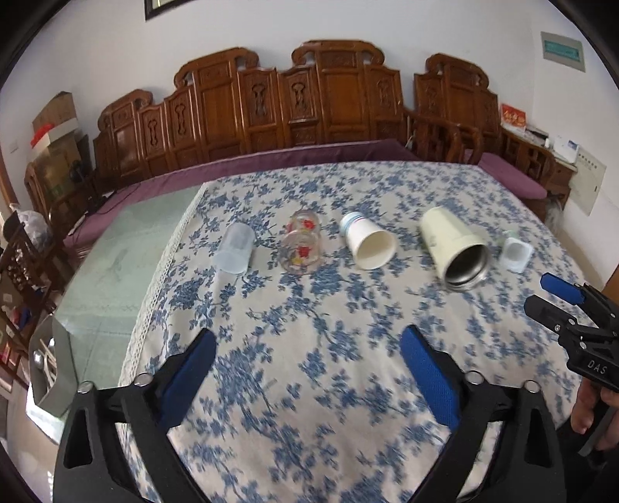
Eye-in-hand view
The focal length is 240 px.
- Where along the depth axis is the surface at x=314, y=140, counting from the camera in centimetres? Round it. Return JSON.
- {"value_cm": 120}
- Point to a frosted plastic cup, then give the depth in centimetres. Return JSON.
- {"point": [235, 250], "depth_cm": 37}
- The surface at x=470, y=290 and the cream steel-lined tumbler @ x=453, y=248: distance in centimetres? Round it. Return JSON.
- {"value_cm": 10}
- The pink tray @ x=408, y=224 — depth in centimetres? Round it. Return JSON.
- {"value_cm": null}
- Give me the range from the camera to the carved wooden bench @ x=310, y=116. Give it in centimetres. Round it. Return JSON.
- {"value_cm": 113}
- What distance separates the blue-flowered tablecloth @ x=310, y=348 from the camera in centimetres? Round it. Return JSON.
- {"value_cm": 28}
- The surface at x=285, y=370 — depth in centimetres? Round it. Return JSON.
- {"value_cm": 26}
